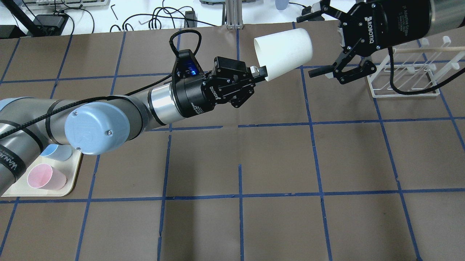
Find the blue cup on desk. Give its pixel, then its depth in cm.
(280, 4), 117.8 cm
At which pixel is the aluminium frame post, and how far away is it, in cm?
(234, 8), 97.2 cm
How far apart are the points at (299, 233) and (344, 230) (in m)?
0.130
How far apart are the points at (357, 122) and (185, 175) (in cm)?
60.5
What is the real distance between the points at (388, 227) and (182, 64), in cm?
71.8
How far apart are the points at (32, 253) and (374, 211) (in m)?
1.015
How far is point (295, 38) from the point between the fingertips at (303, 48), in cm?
2.9
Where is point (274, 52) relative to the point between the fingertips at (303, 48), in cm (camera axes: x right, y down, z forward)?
-5.4, 1.3, -2.3
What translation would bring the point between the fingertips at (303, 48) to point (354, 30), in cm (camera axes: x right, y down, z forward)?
6.8, -1.7, -3.5
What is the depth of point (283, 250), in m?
0.715
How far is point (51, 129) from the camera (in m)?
0.387
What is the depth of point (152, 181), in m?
0.822
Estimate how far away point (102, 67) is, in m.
1.031
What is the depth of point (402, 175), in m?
0.786
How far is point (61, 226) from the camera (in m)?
0.773
